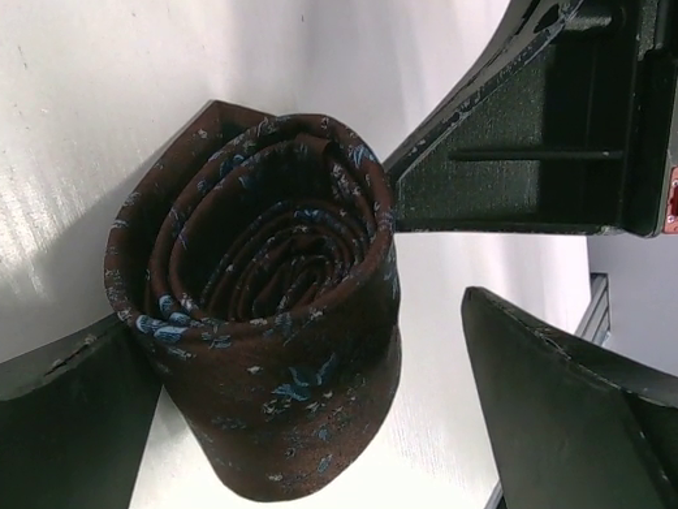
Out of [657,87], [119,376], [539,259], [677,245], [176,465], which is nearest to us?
[119,376]

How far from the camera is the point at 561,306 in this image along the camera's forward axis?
52.4 cm

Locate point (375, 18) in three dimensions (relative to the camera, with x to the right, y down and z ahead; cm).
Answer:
(1.7, -11.2, 23.9)

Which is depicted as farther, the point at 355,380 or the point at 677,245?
the point at 677,245

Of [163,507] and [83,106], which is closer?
[83,106]

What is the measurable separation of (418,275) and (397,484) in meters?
0.11

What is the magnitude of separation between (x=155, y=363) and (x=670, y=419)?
0.10 meters

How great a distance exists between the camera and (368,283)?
115 millimetres

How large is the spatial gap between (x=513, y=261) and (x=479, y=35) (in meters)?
0.17

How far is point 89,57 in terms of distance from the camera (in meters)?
0.13

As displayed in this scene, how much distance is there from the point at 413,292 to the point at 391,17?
141 millimetres

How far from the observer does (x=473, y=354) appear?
0.472ft

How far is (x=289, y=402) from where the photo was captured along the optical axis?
4.70 inches

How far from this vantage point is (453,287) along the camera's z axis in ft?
1.04

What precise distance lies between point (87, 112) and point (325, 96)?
0.10 m

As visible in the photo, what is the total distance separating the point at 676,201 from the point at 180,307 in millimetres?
135

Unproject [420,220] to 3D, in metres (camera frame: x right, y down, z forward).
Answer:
(0.025, -0.011, 0.158)

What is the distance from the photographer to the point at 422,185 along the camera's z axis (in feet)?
0.51

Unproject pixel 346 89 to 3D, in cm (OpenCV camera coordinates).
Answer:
(0.3, -7.3, 22.3)

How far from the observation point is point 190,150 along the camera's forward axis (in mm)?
150

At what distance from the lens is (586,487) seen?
0.08 metres

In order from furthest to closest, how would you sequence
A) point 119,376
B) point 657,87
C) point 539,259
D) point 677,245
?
1. point 677,245
2. point 539,259
3. point 657,87
4. point 119,376

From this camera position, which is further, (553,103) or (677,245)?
(677,245)
